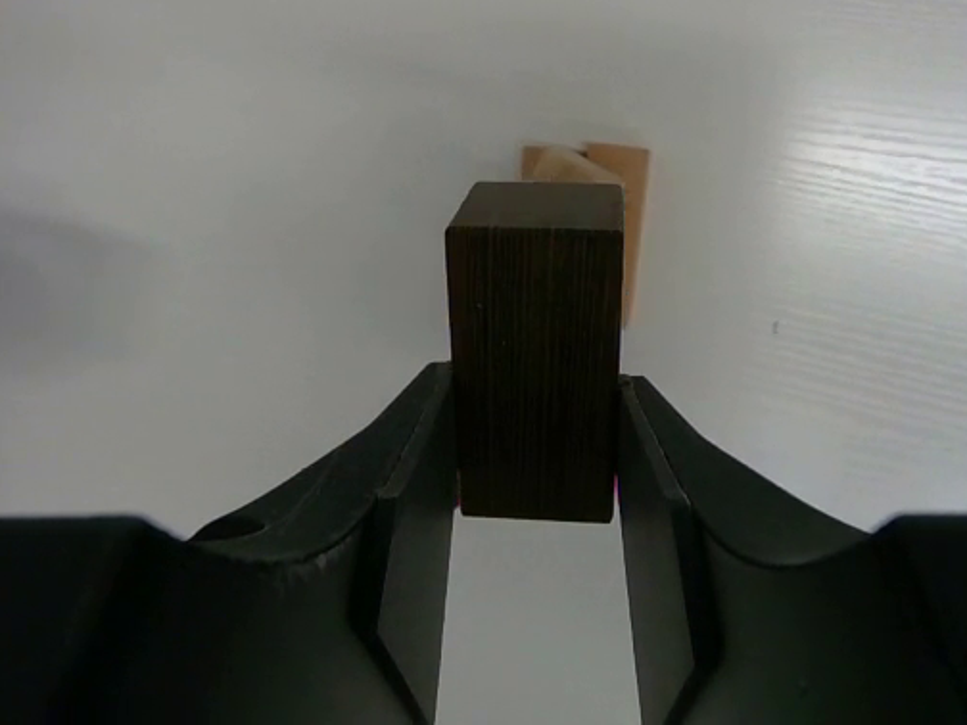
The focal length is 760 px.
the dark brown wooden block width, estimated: 0.029 m.
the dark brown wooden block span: 0.063 m.
